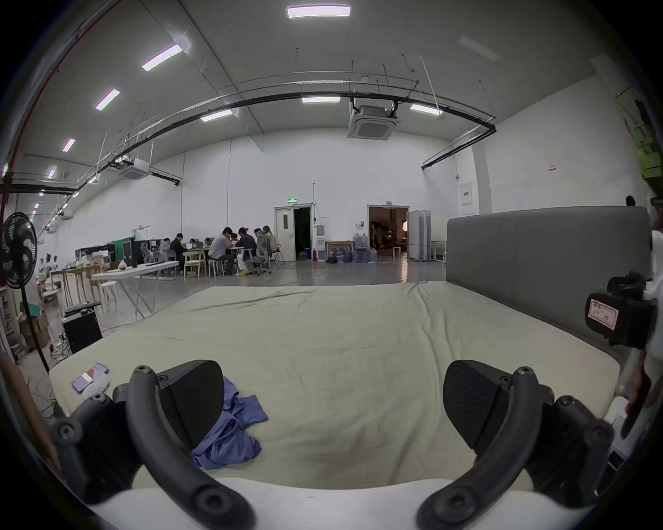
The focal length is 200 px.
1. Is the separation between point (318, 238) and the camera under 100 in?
no
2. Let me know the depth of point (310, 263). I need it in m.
6.689 m
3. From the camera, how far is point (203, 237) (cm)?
688.5 cm
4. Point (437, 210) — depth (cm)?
707.0 cm
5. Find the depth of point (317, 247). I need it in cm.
701.0 cm
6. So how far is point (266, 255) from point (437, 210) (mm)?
6670 mm
